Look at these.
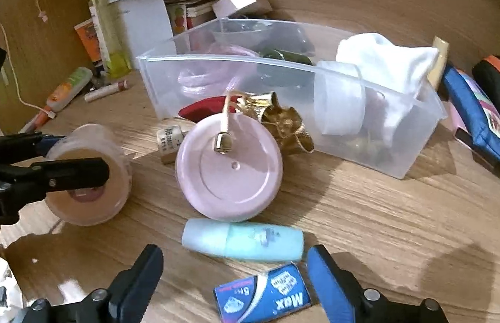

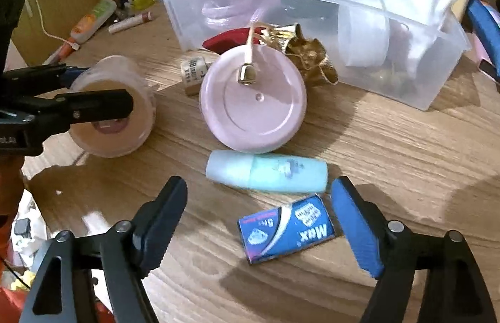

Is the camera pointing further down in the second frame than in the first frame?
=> Yes.
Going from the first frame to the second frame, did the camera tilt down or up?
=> Down.
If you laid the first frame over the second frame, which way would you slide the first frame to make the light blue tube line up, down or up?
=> Up.
